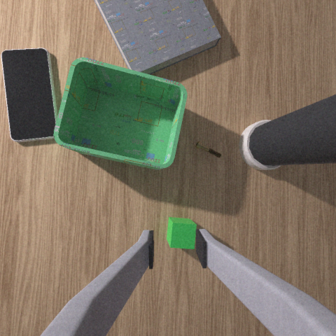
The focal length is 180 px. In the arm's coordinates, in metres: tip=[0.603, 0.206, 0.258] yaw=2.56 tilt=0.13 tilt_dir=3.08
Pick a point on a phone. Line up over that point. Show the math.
Phone: pixel (30, 94)
Going straight down, the gripper lands at: (155, 204)
Gap right in the image ~ -0.200 m
Gap up in the image ~ 0.184 m
Image right, in the arm's axes = (cos(yaw), sin(yaw)) = (cos(2.56), sin(2.56)) = (-0.836, 0.549)
Image up, in the arm's axes = (-sin(yaw), cos(yaw)) = (-0.549, -0.836)
Move = gap right * image right + gap up * image up = -0.200 * (-0.836, 0.549) + 0.184 * (-0.549, -0.836) = (0.066, -0.264) m
New position = tip + move = (0.603, 0.206) + (0.066, -0.264) = (0.669, -0.058) m
Length of the move = sqrt(0.066**2 + (-0.264)**2) = 0.272 m
Lined up already (within 0.02 m)? 0.272 >= 0.02, so no
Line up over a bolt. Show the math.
Bolt: pixel (207, 149)
Going straight down, the gripper lands at: (155, 204)
Gap right in the image ~ 0.093 m
Gap up in the image ~ 0.093 m
Image right, in the arm's axes = (cos(yaw), sin(yaw)) = (cos(2.56), sin(2.56)) = (-0.836, 0.549)
Image up, in the arm's axes = (-sin(yaw), cos(yaw)) = (-0.549, -0.836)
Move = gap right * image right + gap up * image up = 0.093 * (-0.836, 0.549) + 0.093 * (-0.549, -0.836) = (-0.129, -0.027) m
New position = tip + move = (0.603, 0.206) + (-0.129, -0.027) = (0.474, 0.179) m
Length of the move = sqrt((-0.129)**2 + (-0.027)**2) = 0.132 m
Lined up already (within 0.02 m)? 0.132 >= 0.02, so no
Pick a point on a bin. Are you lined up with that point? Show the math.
Bin: pixel (120, 114)
Going straight down, the gripper lands at: (155, 204)
Gap right in the image ~ -0.057 m
Gap up in the image ~ 0.155 m
Image right, in the arm's axes = (cos(yaw), sin(yaw)) = (cos(2.56), sin(2.56)) = (-0.836, 0.549)
Image up, in the arm's axes = (-sin(yaw), cos(yaw)) = (-0.549, -0.836)
Move = gap right * image right + gap up * image up = -0.057 * (-0.836, 0.549) + 0.155 * (-0.549, -0.836) = (-0.037, -0.161) m
New position = tip + move = (0.603, 0.206) + (-0.037, -0.161) = (0.566, 0.045) m
Length of the move = sqrt((-0.037)**2 + (-0.161)**2) = 0.165 m
Lined up (within 0.02 m)? 0.165 >= 0.02, so no
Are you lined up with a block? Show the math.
Block: pixel (181, 233)
Going straight down, the gripper lands at: (155, 204)
Gap right in the image ~ 0.037 m
Gap up in the image ~ -0.040 m
Image right, in the arm's axes = (cos(yaw), sin(yaw)) = (cos(2.56), sin(2.56)) = (-0.836, 0.549)
Image up, in the arm's axes = (-sin(yaw), cos(yaw)) = (-0.549, -0.836)
Move = gap right * image right + gap up * image up = 0.037 * (-0.836, 0.549) + (-0.040) * (-0.549, -0.836) = (-0.009, 0.054) m
New position = tip + move = (0.603, 0.206) + (-0.009, 0.054) = (0.594, 0.260) m
Length of the move = sqrt((-0.009)**2 + 0.054**2) = 0.055 m
Lined up (within 0.02 m)? 0.055 >= 0.02, so no
